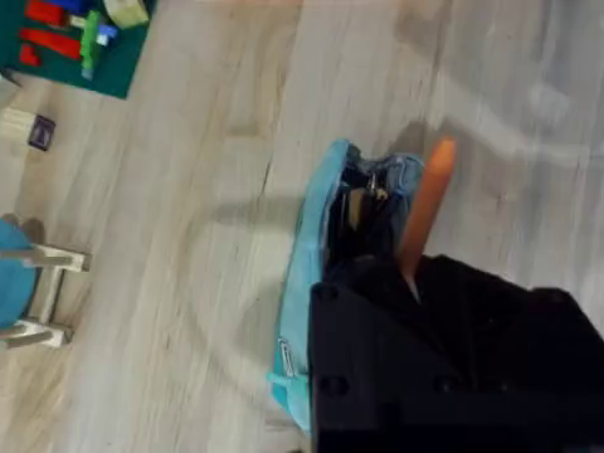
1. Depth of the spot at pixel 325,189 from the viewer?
Approximately 334 mm.
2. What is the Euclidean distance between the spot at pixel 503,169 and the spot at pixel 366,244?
Approximately 152 mm.
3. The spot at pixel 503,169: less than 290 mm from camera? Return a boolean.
False
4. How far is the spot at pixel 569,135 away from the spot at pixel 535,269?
Approximately 125 mm.
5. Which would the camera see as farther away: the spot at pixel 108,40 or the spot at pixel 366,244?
The spot at pixel 108,40.
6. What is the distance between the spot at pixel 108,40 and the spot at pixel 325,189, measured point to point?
Approximately 263 mm.
